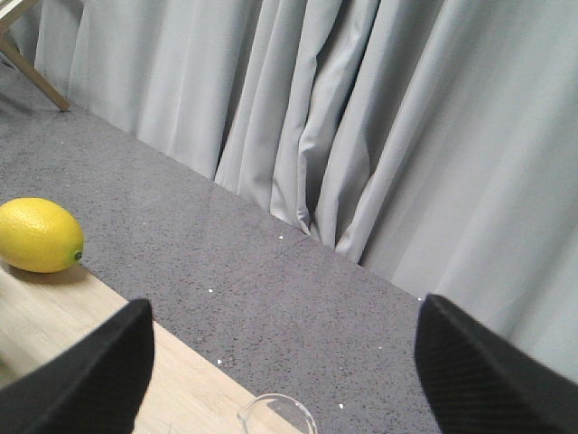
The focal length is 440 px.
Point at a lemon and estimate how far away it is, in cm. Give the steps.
Pixel: (41, 234)
Endpoints: (41, 198), (41, 272)
Apparent size = 272 − 198 = 74 px
Actual size ≈ 6.9 cm
Distance from the camera = focal length × actual size ÷ apparent size = 440 × 6.9 ÷ 74 = 41.0 cm
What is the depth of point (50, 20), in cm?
86.9
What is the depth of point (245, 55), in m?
0.72
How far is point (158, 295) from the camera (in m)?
0.47
